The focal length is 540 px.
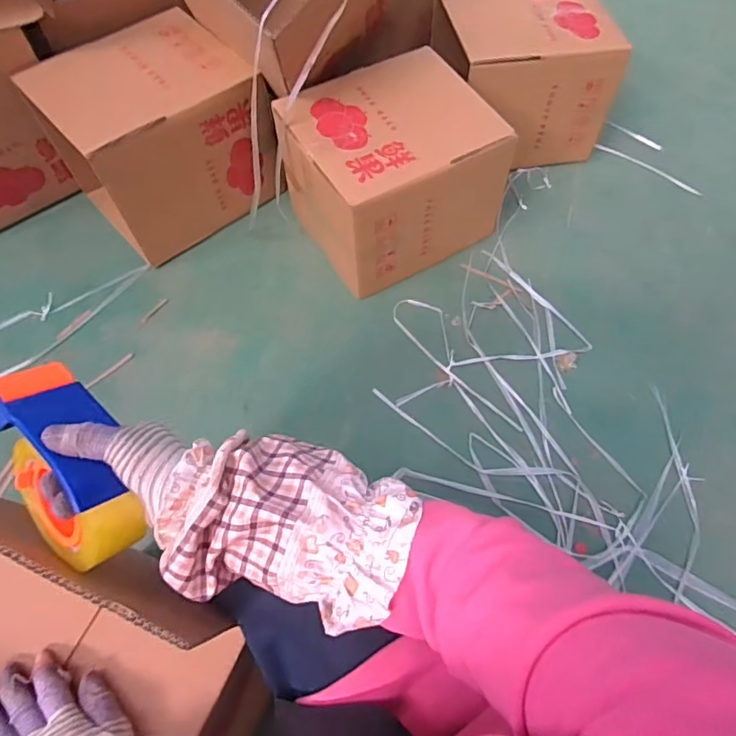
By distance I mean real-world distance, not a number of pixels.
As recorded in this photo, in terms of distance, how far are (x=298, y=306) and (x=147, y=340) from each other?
0.997 ft

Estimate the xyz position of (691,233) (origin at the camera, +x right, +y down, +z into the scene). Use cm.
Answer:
(76.8, -32.0, 120.7)

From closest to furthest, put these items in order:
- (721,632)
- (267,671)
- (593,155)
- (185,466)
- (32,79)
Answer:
(721,632) → (185,466) → (267,671) → (32,79) → (593,155)

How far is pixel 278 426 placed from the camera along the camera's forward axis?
40.47 inches

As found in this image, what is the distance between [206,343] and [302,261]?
10.14 inches

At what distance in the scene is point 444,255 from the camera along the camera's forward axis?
3.778ft

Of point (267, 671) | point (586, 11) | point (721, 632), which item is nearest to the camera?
point (721, 632)

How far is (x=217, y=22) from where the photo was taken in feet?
3.576

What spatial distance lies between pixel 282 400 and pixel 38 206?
28.35 inches

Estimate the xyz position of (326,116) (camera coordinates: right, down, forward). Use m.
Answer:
(-0.074, -0.459, 0.979)

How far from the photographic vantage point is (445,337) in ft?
3.568

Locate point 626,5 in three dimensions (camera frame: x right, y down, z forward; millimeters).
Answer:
(868, -1218, 1706)

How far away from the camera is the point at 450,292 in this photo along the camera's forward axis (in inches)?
44.57

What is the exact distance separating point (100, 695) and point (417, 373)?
2.286ft

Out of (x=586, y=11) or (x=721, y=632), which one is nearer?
(x=721, y=632)

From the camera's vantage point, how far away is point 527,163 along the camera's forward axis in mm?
1287

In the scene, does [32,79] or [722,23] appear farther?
[722,23]

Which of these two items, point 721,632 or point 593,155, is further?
point 593,155

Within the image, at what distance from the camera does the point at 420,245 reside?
1.078m

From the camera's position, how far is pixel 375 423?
1.028m

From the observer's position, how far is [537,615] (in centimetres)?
27.3

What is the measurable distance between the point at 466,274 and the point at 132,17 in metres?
0.856

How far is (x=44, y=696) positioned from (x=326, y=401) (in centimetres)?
61.5
